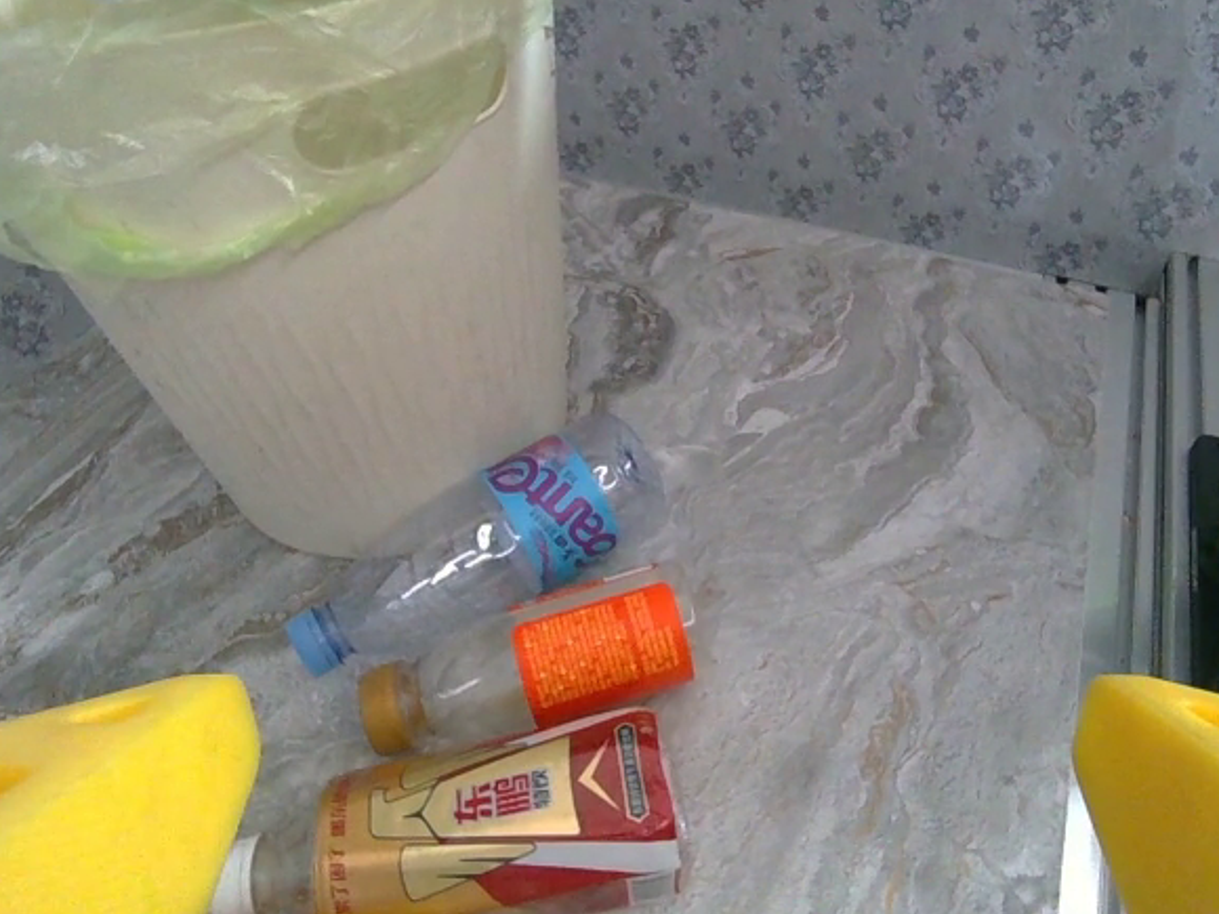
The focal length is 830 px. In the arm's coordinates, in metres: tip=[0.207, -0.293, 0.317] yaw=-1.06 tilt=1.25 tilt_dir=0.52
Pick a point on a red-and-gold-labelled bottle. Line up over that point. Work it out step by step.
Red-and-gold-labelled bottle: at (494, 822)
Spot straight below the gripper: below the picture
Gap right in the picture ≈ -0.070 m
Gap up in the picture ≈ 0.071 m
Picture right, in the arm's axes = (cos(yaw), sin(yaw)) = (cos(-1.06), sin(-1.06)) = (0.489, -0.872)
Picture up, in the arm's axes = (-sin(yaw), cos(yaw)) = (0.872, 0.489)
Move = gap right * picture right + gap up * picture up = -0.070 * (0.489, -0.872) + 0.071 * (0.872, 0.489) = (0.028, 0.096) m
Target = tip + move = (0.207, -0.293) + (0.028, 0.096) = (0.235, -0.197) m
Distance to move = sqrt(0.028^2 + 0.096^2) = 0.100 m
Lined up already (within 0.02 m)? 0.100 >= 0.02, so no
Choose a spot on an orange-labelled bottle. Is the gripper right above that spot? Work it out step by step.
Orange-labelled bottle: at (579, 654)
Spot straight below the gripper: below the picture
Gap right in the picture ≈ -0.045 m
Gap up in the picture ≈ 0.145 m
Picture right, in the arm's axes = (cos(yaw), sin(yaw)) = (cos(-1.06), sin(-1.06)) = (0.489, -0.872)
Picture up, in the arm's axes = (-sin(yaw), cos(yaw)) = (0.872, 0.489)
Move = gap right * picture right + gap up * picture up = -0.045 * (0.489, -0.872) + 0.145 * (0.872, 0.489) = (0.104, 0.110) m
Target = tip + move = (0.207, -0.293) + (0.104, 0.110) = (0.311, -0.183) m
Distance to move = sqrt(0.104^2 + 0.110^2) = 0.151 m
Lined up (within 0.02 m)? 0.151 >= 0.02, so no
